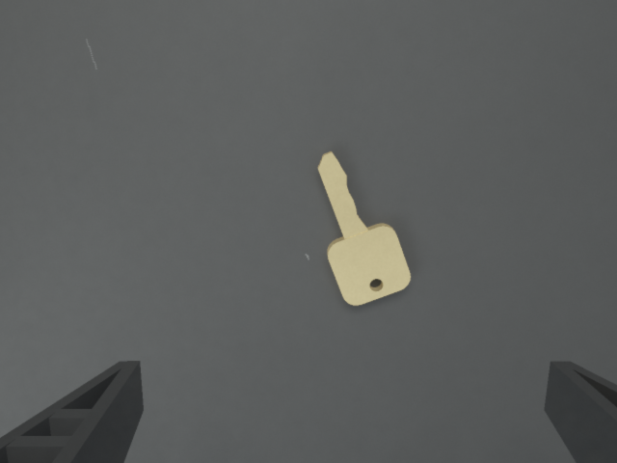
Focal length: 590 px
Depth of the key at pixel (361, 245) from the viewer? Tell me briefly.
The key at pixel (361, 245) sits 16.8 cm from the camera.
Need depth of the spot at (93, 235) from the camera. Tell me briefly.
Looking through the camera, the spot at (93, 235) is about 16.7 cm away.
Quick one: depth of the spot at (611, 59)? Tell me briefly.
Seen from the camera, the spot at (611, 59) lies at a depth of 15.9 cm.
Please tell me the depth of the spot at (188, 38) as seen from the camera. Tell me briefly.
The spot at (188, 38) sits 15.3 cm from the camera.
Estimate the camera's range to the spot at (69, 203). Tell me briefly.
From the lens, the spot at (69, 203) is about 16.4 cm away.
